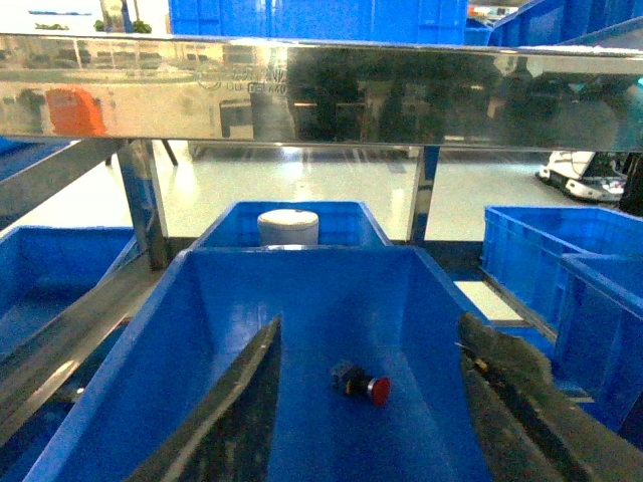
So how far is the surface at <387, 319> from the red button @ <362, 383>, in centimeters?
Approx. 13 centimeters.
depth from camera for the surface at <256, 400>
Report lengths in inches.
Approx. 3 inches.
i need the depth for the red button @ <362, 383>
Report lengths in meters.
Approx. 0.54 meters.
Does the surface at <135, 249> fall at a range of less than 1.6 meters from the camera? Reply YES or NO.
YES.
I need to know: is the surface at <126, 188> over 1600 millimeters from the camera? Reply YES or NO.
NO.
